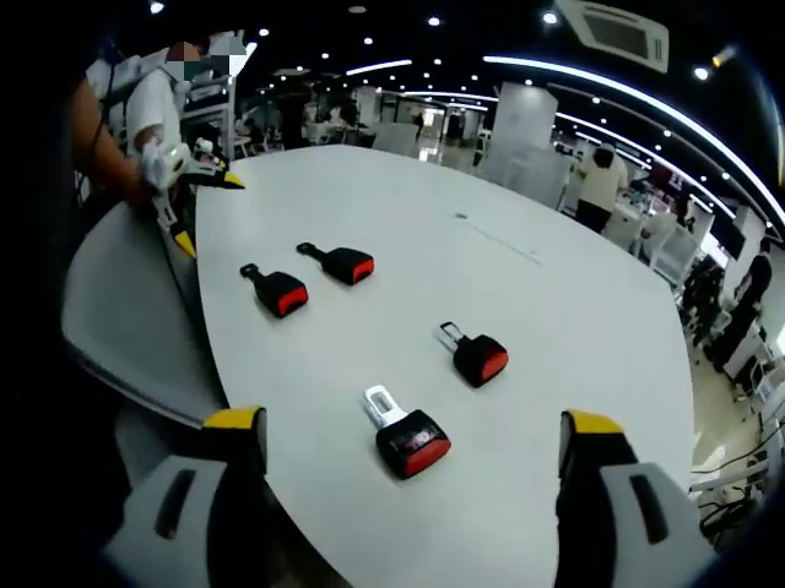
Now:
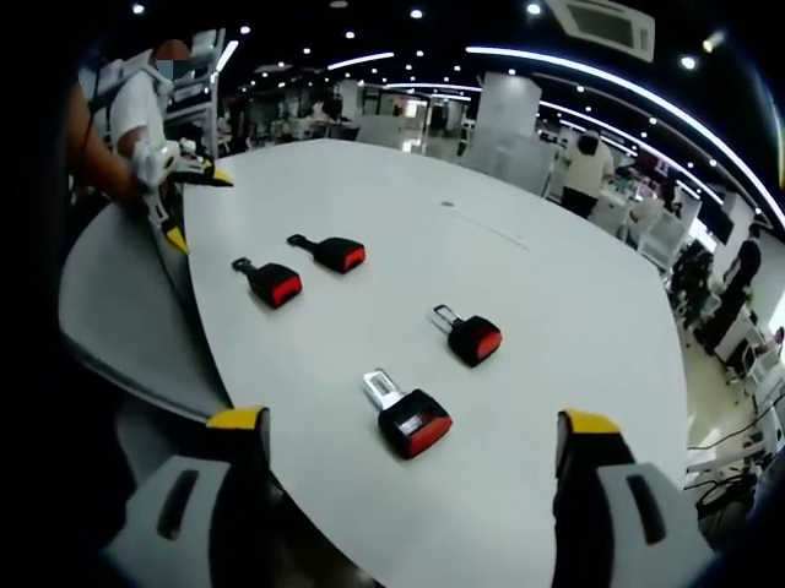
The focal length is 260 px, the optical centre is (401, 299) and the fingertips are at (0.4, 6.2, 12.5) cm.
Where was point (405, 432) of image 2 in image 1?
[402, 452]
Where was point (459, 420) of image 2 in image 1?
[458, 442]
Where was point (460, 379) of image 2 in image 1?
[463, 399]
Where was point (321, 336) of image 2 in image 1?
[326, 348]
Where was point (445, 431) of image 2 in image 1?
[443, 454]
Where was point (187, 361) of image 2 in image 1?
[190, 369]
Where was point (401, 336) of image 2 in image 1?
[406, 352]
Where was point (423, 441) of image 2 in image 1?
[420, 462]
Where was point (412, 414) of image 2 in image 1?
[411, 435]
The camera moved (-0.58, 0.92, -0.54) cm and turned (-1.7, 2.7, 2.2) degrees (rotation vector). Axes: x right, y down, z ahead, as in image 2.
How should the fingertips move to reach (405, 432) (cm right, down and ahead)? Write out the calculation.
In image 1: (402, 452)
Lens distortion: too large to triangulate
Estimated depth ≈ 18.5 cm
Right of the camera ≈ 0.3 cm
Down from the camera ≈ 10.4 cm
Offset = (right, down, depth) − fingertips = (0.3, 10.4, 18.5) − (0.4, 6.2, 12.5) = (-0.1, 4.2, 6.0) cm
Between the fingers? no
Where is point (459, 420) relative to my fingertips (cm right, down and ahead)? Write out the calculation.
In image 1: (458, 442)
Lens distortion: too large to triangulate
Estimated depth ≈ 22.3 cm
Right of the camera ≈ 5.5 cm
Down from the camera ≈ 11.5 cm
Offset = (right, down, depth) − fingertips = (5.5, 11.5, 22.3) − (0.4, 6.2, 12.5) = (5.1, 5.3, 9.8) cm
Between the fingers? no
